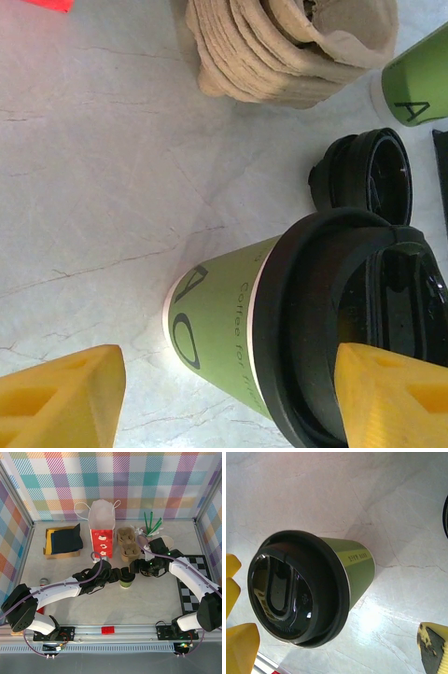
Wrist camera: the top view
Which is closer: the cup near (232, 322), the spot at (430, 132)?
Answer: the cup near (232, 322)
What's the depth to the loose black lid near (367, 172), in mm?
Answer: 235 mm
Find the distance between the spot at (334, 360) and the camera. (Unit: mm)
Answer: 97 mm
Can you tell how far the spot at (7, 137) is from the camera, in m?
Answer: 0.176 m
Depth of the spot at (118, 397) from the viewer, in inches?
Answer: 3.5 in
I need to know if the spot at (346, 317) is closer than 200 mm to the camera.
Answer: yes
